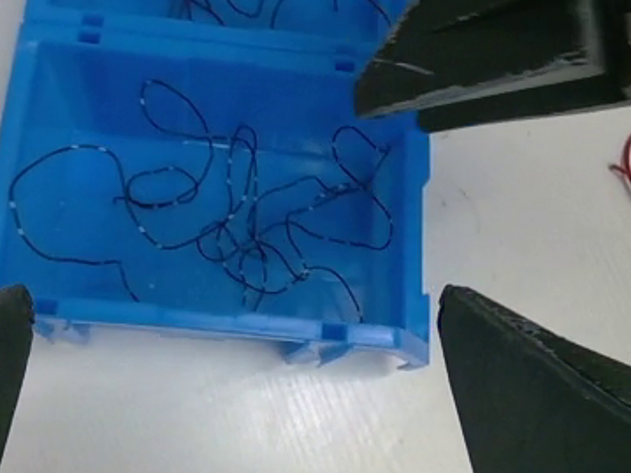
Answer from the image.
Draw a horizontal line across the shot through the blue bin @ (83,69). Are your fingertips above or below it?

below

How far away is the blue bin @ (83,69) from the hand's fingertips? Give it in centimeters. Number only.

26.2

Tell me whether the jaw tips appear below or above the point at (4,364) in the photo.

above

